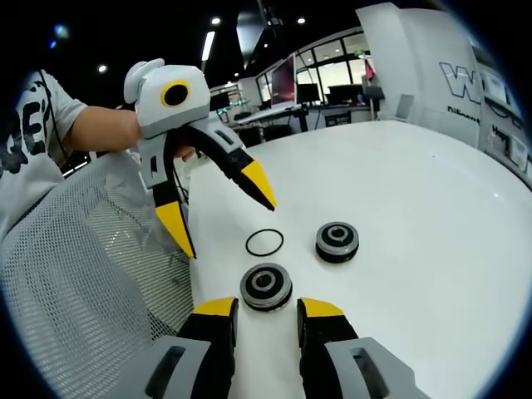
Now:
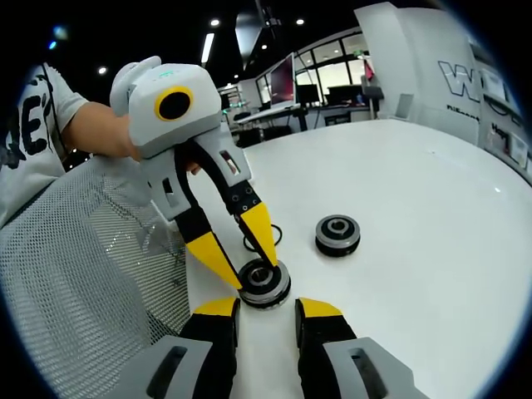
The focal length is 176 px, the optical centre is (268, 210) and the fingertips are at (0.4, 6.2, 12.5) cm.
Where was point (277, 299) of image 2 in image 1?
[279, 303]
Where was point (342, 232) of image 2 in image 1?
[342, 239]
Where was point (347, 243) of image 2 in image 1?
[346, 250]
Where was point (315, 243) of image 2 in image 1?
[315, 249]
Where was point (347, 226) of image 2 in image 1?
[347, 233]
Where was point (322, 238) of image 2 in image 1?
[322, 245]
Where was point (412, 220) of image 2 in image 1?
[410, 226]
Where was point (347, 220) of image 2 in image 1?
[347, 227]
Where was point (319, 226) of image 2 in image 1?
[320, 233]
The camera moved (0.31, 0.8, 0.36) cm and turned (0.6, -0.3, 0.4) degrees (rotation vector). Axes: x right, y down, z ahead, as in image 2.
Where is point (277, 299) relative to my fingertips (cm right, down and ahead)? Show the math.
In image 1: (279, 303)
Lens distortion: small
Without the rotation = (279, 303) rotated by (-0.6, 0.3, -0.4) degrees = (281, 305)
Shift in y = 305 − 299 = 6 px, too small to triangulate
Depth by eye ≈ 11.6 cm
Right of the camera ≈ 0.7 cm
Down from the camera ≈ 6.4 cm
Offset = (right, down, depth) − fingertips = (0.7, 6.4, 11.6) − (0.4, 6.2, 12.5) = (0.3, 0.2, -0.9) cm
If I closed now, would that point be between the fingertips? yes
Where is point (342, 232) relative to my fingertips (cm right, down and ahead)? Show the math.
In image 1: (342, 239)
Lens distortion: small
Without the rotation = (342, 239) rotated by (-0.6, 0.3, -0.4) degrees = (343, 240)
Shift in y = 240 − 232 = 8 px, too small to triangulate
Depth by eye ≈ 14.2 cm
Right of the camera ≈ 6.5 cm
Down from the camera ≈ 1.9 cm
Offset = (right, down, depth) − fingertips = (6.5, 1.9, 14.2) − (0.4, 6.2, 12.5) = (6.1, -4.3, 1.7) cm
If I closed now, would that point be between the fingertips? no
